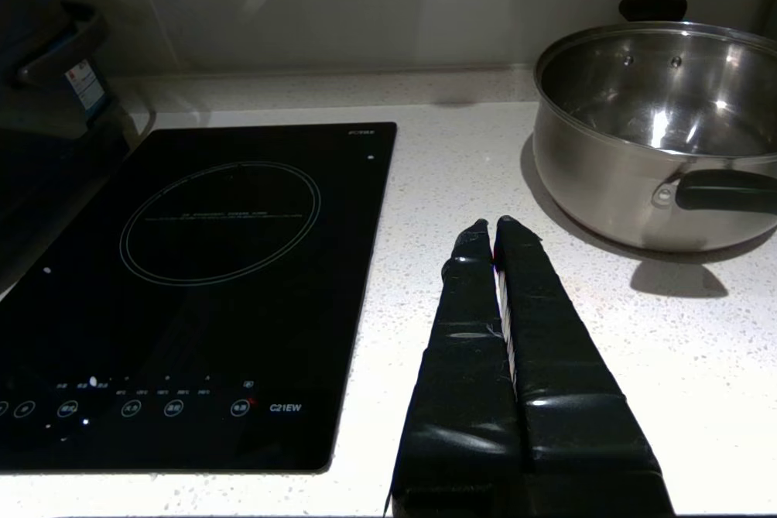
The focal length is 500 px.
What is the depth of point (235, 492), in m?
0.274
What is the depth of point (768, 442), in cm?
27.6
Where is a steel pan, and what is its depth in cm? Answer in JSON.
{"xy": [689, 124], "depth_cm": 43.9}
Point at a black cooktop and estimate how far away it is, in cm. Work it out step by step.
Position in the image: (186, 286)
Edges: (4, 298), (364, 298)
Size in pixels = 364 - 4 = 360 px
True size ~ 28.5 cm
Depth = focal length * true size / size in pixels = 500 * 28.5 / 360 = 39.6 cm
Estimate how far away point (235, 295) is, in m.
0.371
